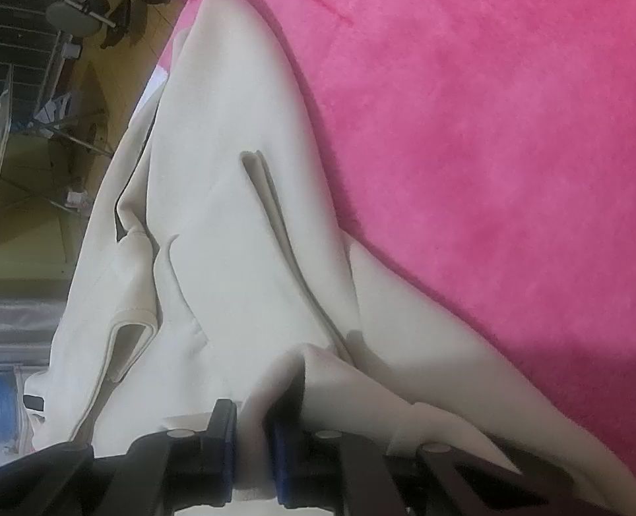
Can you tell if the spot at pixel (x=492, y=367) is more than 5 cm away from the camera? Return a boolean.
true
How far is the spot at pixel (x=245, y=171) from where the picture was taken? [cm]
about 18.6 cm
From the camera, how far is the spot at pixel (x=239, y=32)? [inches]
about 7.9 in
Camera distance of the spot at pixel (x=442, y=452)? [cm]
about 8.9 cm
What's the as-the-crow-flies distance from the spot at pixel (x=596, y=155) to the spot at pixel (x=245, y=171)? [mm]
about 125 mm
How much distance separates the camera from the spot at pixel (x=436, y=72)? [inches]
about 5.5 in
